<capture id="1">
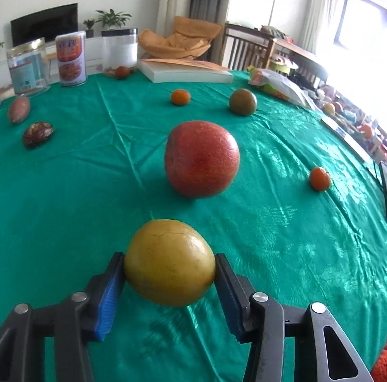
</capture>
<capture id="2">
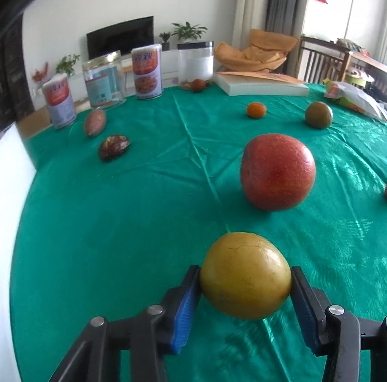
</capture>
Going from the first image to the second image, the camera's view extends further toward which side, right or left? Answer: left
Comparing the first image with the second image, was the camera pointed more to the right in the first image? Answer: yes
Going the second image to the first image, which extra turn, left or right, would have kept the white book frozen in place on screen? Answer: left
